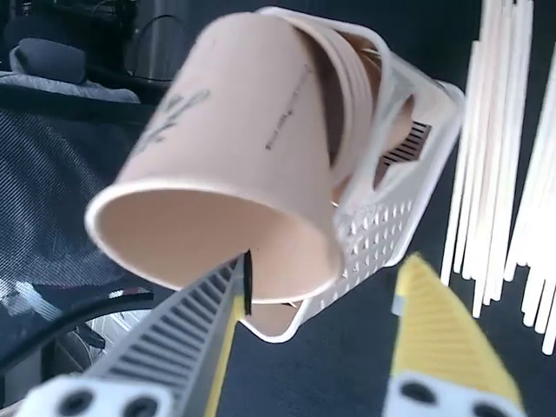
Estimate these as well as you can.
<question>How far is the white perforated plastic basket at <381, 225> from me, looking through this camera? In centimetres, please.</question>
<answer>23.7 cm</answer>
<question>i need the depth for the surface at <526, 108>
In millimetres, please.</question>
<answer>257 mm</answer>
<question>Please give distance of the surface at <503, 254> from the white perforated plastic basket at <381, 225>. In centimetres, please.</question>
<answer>10.2 cm</answer>
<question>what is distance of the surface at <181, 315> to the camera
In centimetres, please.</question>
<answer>9.9 cm</answer>
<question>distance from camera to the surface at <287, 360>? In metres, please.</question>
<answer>0.405 m</answer>
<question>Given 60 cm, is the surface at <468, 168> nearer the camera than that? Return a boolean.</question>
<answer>true</answer>
